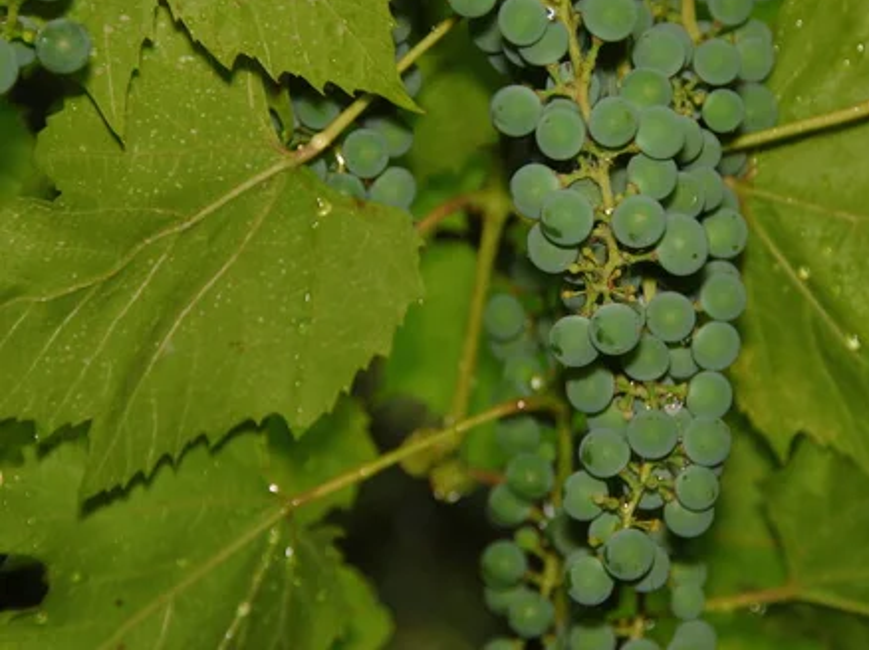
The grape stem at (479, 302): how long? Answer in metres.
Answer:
Roughly 0.057m
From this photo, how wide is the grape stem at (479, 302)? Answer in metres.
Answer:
Roughly 0.003m
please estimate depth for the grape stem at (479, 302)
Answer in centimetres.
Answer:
Roughly 56.2cm
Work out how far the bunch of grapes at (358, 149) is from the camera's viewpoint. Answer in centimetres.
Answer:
Roughly 49.4cm
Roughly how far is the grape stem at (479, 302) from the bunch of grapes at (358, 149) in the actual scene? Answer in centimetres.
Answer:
Roughly 7.9cm
